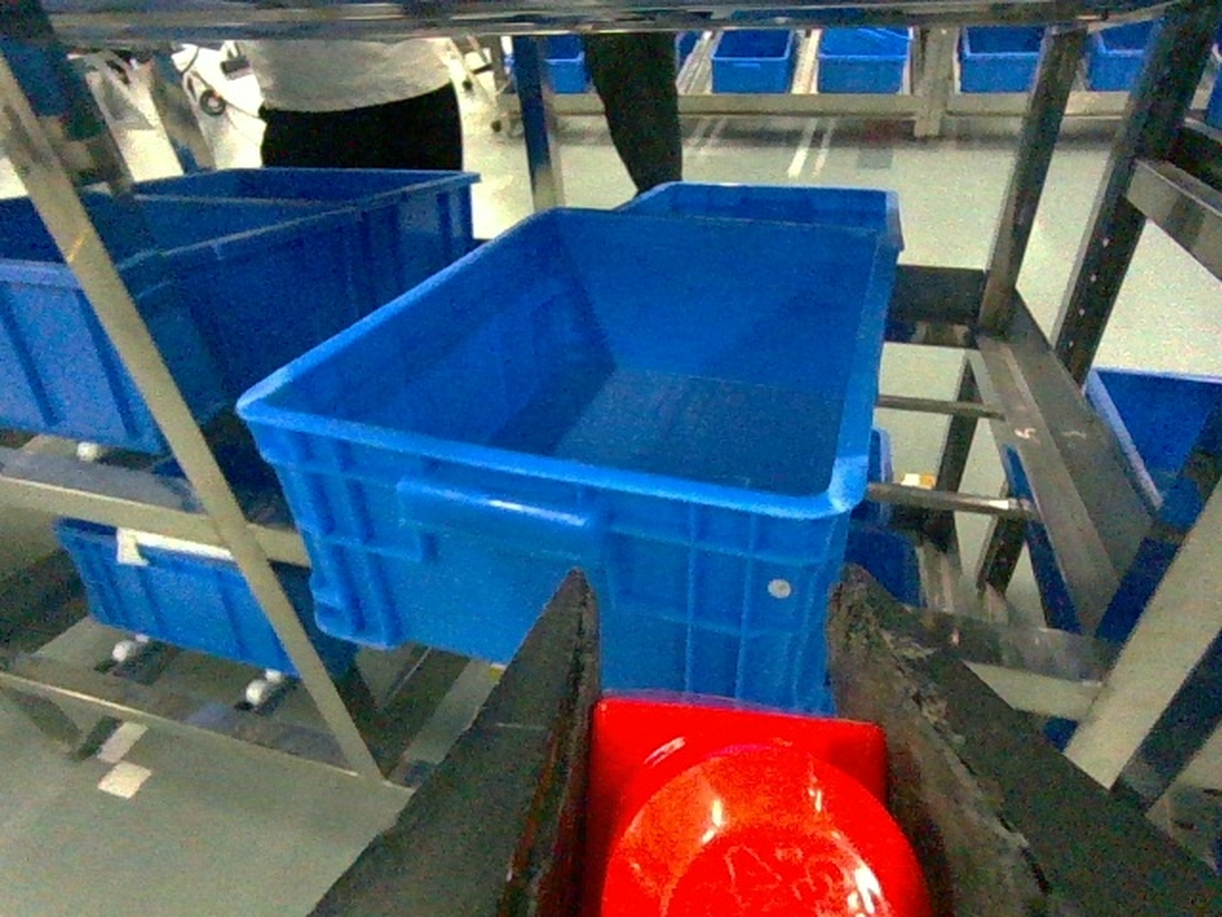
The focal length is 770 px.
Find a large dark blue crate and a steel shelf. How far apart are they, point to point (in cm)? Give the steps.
Large dark blue crate: at (629, 402), depth ≈ 74.2 cm
Steel shelf: at (107, 318), depth ≈ 50.3 cm
Offset across the image ≈ 34.9 cm
Depth offset = 74.2 - 50.3 = 23.9 cm
Straight-line distance = √(offset across the image² + depth offset²) = √(34.9² + 23.9²) = 42.3 cm
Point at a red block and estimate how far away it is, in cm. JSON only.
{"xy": [736, 812], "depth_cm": 6.6}
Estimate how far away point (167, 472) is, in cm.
72.2
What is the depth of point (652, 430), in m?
0.700
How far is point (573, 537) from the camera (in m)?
0.345
